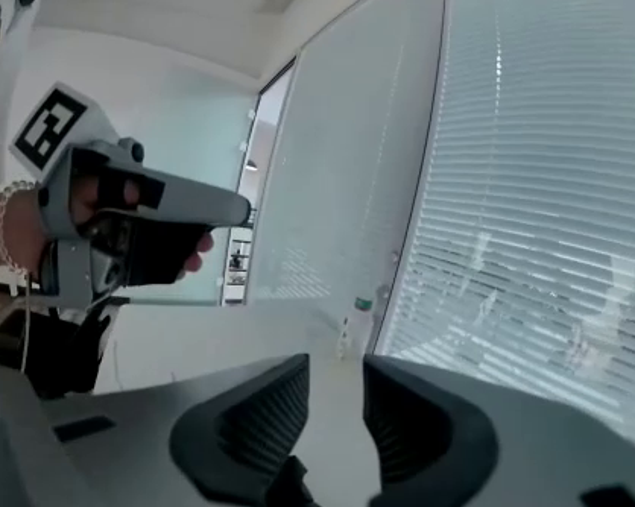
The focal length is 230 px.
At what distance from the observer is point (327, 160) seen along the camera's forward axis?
90.1 centimetres

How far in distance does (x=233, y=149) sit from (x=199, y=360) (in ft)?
6.997

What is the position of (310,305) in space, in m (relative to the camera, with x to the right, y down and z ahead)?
(-0.027, 0.191, 0.829)

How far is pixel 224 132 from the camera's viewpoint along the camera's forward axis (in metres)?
2.014

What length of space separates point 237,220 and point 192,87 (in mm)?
2483

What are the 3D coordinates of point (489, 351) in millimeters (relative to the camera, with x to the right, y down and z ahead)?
(341, 204, 366)

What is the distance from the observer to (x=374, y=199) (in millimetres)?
671

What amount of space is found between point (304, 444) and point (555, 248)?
0.532m

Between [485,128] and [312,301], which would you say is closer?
[485,128]

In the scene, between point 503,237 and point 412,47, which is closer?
point 503,237

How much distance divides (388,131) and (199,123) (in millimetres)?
2021

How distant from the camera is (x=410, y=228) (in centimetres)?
55.5

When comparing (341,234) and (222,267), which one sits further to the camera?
(222,267)

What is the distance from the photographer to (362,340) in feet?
1.761

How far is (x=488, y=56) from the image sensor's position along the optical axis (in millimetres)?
359

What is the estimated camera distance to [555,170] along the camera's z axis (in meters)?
0.274

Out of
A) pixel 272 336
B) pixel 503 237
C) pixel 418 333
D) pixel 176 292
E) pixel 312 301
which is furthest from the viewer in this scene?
pixel 176 292

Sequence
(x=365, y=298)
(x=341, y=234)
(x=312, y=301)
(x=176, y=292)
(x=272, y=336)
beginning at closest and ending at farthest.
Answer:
1. (x=272, y=336)
2. (x=365, y=298)
3. (x=341, y=234)
4. (x=312, y=301)
5. (x=176, y=292)

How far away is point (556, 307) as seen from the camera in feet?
0.883

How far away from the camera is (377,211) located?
25.87 inches

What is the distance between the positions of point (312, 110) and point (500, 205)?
1016 mm

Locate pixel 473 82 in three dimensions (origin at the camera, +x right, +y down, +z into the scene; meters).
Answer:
(0.371, -0.427, 0.403)

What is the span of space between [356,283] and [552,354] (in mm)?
537
